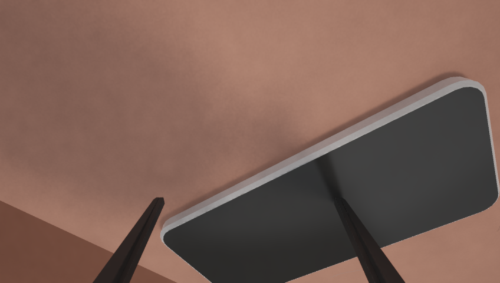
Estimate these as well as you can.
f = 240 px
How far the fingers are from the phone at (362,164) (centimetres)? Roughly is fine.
Distance is 5 cm.
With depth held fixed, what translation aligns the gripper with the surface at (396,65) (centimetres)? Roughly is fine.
Move the gripper 6 cm to the right and 6 cm up.
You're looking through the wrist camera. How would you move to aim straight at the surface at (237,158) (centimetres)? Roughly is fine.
You'd go 1 cm to the left and 2 cm up.
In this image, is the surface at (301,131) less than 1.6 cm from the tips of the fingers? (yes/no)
No.
